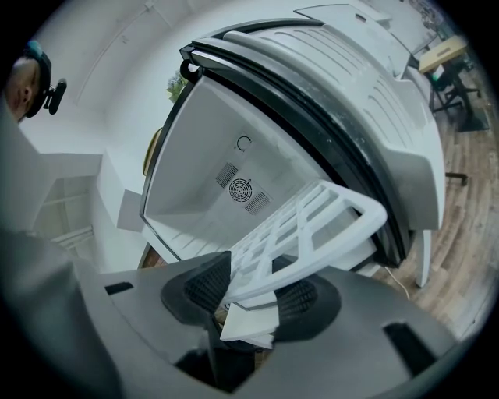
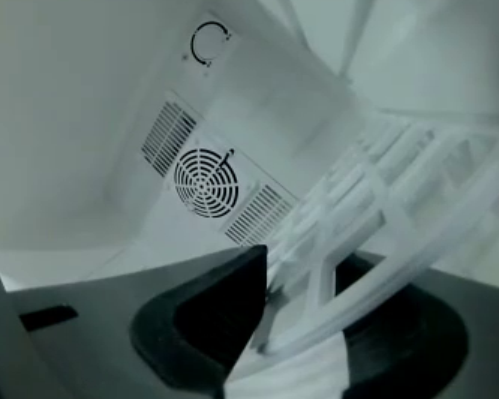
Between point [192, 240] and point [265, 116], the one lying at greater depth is point [192, 240].
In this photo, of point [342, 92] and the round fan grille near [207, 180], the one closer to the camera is point [342, 92].
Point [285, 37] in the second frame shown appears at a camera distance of 16.3 centimeters.
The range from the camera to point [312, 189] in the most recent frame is 21.7 centimeters.
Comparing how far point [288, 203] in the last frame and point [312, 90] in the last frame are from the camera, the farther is point [288, 203] in the last frame.
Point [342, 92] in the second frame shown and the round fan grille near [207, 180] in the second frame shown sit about 16.8 centimeters from each other.
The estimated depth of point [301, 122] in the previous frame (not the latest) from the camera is 8.9 centimeters.
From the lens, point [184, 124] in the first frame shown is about 17.2 centimeters away.
